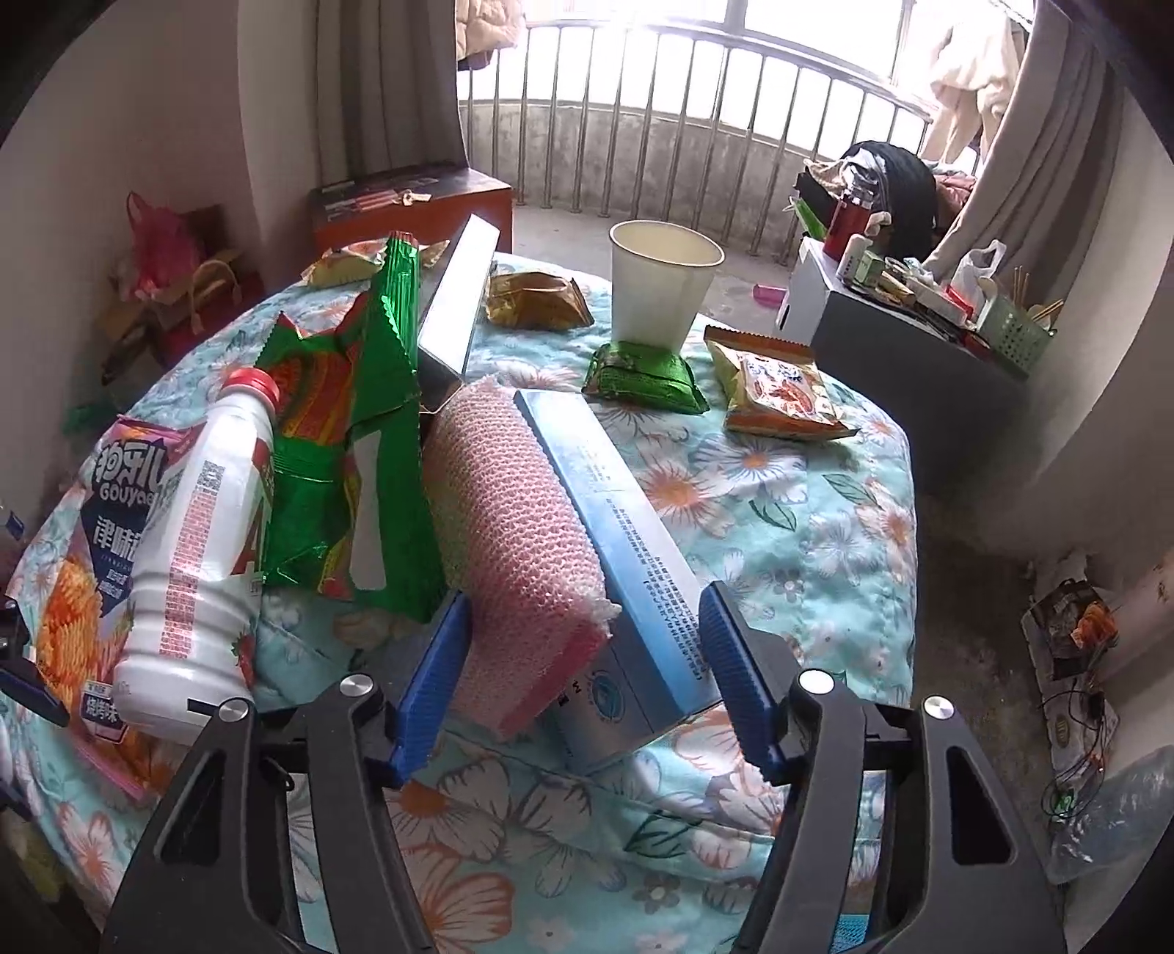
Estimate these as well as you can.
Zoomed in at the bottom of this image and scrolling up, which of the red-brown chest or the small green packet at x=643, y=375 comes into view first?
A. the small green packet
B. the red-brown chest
A
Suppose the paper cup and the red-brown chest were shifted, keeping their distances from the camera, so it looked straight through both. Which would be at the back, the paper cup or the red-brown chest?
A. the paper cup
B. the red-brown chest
B
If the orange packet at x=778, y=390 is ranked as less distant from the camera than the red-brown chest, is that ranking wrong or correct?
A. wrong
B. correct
B
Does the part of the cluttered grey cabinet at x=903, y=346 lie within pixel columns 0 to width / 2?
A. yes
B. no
B
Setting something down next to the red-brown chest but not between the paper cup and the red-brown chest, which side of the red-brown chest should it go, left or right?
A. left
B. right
A
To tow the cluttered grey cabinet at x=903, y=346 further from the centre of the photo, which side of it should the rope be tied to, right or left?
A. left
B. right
B
